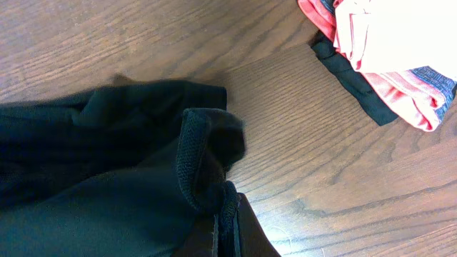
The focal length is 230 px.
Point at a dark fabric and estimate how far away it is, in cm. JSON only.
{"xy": [335, 63], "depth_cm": 26.6}
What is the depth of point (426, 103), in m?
0.246
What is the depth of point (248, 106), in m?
0.290
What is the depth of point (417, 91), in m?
0.246
